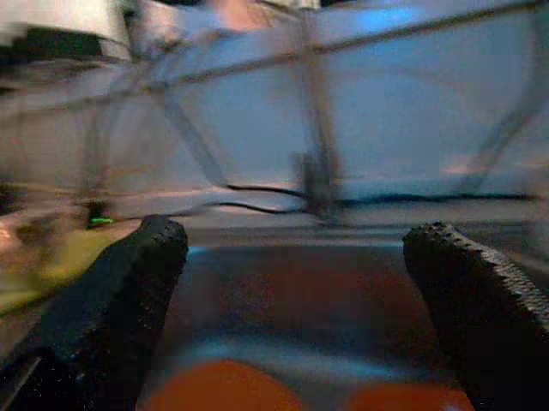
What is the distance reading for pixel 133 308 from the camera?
6.7 centimetres

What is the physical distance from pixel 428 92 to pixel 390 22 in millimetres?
83

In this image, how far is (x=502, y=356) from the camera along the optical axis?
0.065 metres

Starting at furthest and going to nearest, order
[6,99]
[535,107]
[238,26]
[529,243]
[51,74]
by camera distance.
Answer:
[6,99] > [51,74] > [238,26] > [535,107] > [529,243]

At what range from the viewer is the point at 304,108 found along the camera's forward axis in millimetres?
415

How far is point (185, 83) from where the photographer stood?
0.451 meters

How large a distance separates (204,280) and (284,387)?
158 millimetres

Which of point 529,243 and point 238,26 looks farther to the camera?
point 238,26

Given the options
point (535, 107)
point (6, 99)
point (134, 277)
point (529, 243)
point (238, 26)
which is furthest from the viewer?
point (6, 99)

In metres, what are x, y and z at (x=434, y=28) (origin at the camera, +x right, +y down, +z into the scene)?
(0.159, -0.173, 0.345)

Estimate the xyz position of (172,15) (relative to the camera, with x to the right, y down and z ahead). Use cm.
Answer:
(-12.1, -21.6, 40.0)

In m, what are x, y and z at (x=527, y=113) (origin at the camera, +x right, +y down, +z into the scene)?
(0.256, -0.089, 0.350)

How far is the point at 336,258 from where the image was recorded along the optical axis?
0.377 metres

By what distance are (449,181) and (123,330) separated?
1.334 feet

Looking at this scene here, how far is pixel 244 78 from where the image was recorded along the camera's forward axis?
1.391 ft

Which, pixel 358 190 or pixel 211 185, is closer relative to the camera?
pixel 358 190

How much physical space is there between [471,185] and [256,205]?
26.8 cm

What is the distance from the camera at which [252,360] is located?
0.434 meters

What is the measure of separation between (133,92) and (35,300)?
11.35 inches

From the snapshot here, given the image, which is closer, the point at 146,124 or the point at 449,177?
the point at 449,177

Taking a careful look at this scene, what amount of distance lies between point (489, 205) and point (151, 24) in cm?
46.4

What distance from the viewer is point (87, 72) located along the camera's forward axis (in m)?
0.497

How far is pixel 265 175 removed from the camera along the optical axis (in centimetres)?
47.3
